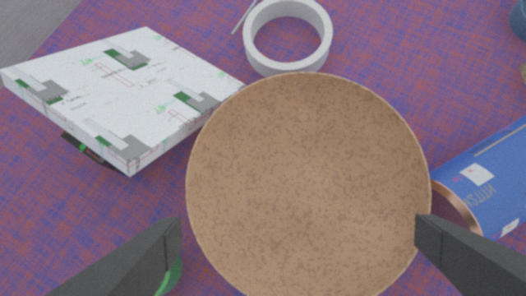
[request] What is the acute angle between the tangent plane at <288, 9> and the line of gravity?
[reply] About 0 deg
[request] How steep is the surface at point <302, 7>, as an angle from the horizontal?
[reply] About 89 deg
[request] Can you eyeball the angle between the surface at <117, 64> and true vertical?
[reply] About 56 deg
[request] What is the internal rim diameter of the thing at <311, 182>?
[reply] About 18 cm
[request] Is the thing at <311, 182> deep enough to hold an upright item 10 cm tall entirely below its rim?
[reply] No
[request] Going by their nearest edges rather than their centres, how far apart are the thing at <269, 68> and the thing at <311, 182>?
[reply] About 4 cm
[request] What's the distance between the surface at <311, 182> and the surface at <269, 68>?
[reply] About 12 cm
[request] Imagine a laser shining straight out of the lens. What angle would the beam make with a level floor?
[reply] About 72 deg
